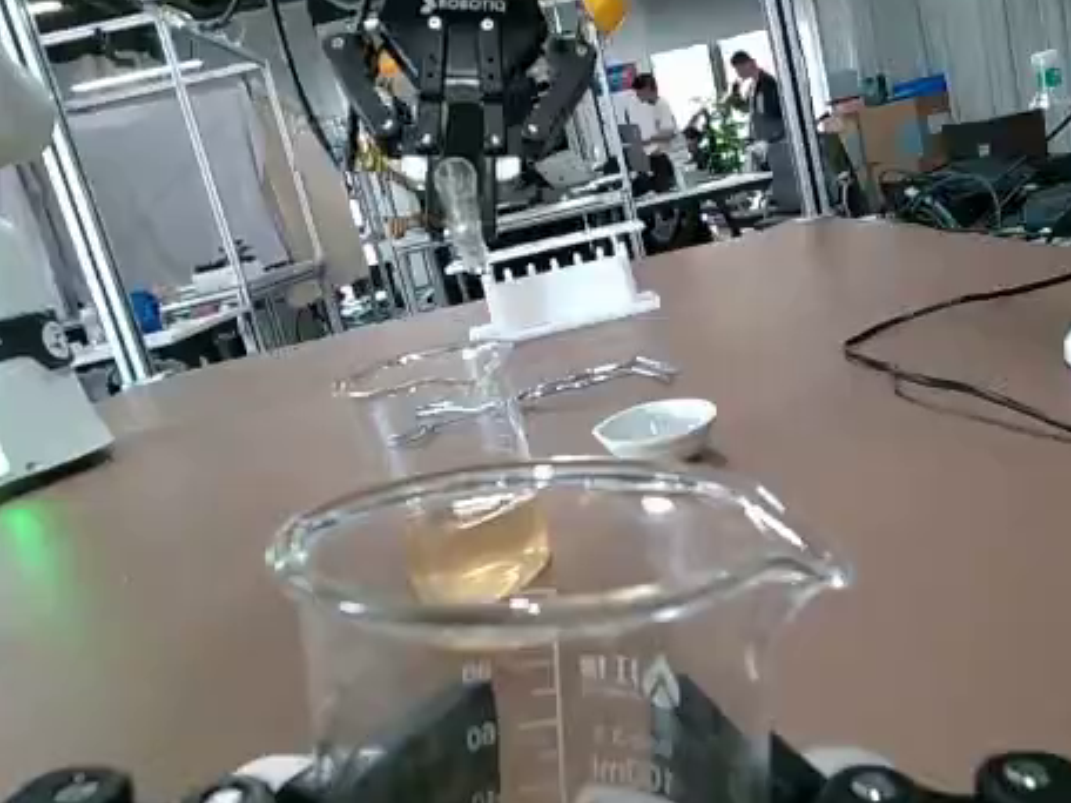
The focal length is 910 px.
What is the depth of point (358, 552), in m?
0.164
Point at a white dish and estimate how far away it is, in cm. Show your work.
Position in the image: (656, 430)
Edges: (595, 429), (710, 429)
Span in the image = 710 - 595 = 115 px
Physical span: about 6.4 cm
Distance = focal length * physical span / span in the image = 910 * 6.4 / 115 = 50.6 cm
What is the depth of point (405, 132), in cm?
43.6
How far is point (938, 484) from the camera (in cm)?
39.8
